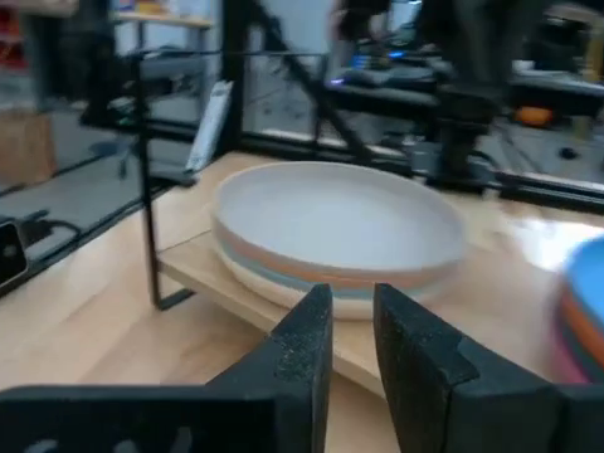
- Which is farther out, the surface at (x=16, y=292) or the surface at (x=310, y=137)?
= surface at (x=310, y=137)
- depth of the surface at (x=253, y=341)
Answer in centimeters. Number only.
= 28.9
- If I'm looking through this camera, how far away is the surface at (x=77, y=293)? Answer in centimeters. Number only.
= 31.8
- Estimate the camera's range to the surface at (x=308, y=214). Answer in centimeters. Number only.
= 33.0
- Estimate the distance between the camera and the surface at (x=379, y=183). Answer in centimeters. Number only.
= 37.4
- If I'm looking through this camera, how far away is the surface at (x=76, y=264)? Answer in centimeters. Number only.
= 35.5
